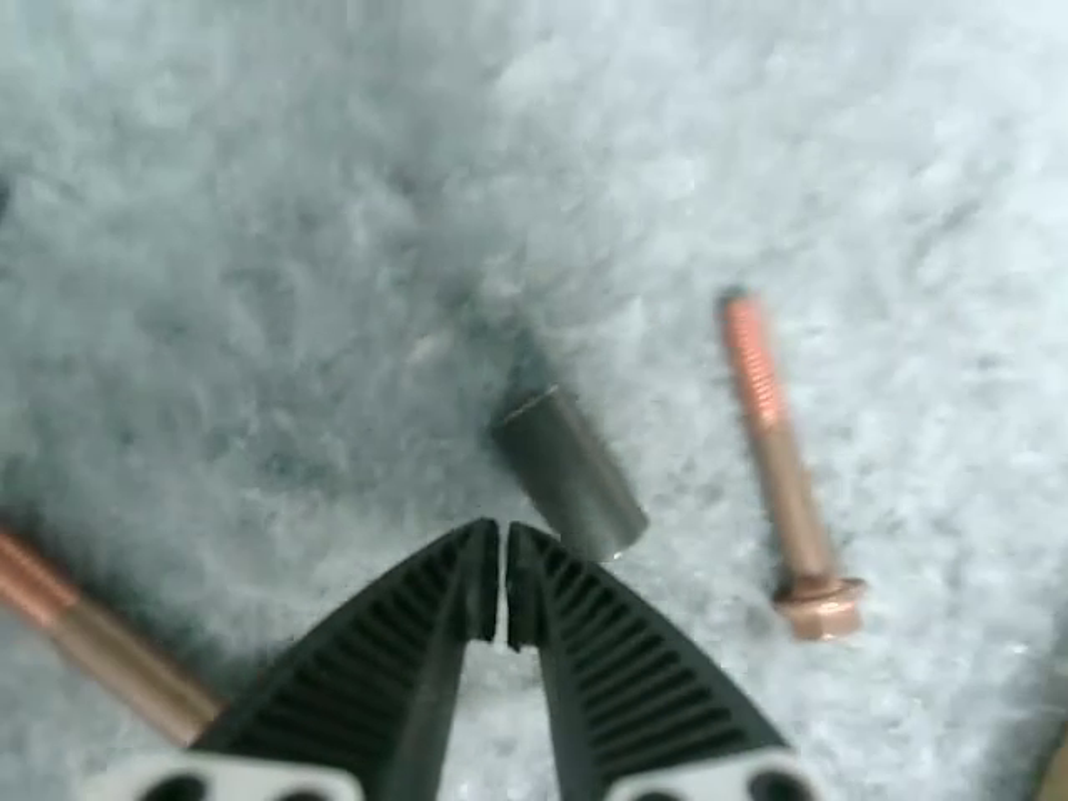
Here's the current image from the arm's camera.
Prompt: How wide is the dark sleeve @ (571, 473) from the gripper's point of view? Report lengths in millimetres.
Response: 18 mm

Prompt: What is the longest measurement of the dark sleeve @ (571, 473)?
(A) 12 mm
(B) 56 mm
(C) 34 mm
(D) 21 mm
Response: C

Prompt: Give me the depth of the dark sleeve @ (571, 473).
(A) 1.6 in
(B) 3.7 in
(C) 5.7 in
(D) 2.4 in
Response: C

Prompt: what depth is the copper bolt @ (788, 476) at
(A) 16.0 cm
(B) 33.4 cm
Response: A

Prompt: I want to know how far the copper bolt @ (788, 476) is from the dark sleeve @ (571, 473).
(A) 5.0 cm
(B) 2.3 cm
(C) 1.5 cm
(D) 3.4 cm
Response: A

